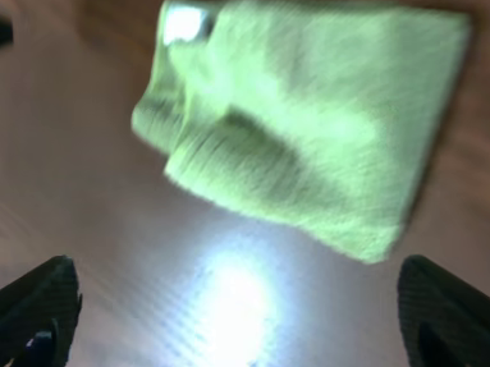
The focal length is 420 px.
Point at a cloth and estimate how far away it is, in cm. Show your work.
Location: (288, 111)
Edges: (156, 49), (429, 143)
Apparent span = sqrt((429 - 156)**2 + (143 - 49)**2) = 289 px
Physical span ~ 17.2 cm
Distance = focal length * physical span / apparent span = 420 * 17.2 / 289 = 25.0 cm
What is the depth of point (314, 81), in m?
0.215
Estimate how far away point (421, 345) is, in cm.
8.3
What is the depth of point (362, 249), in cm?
22.7
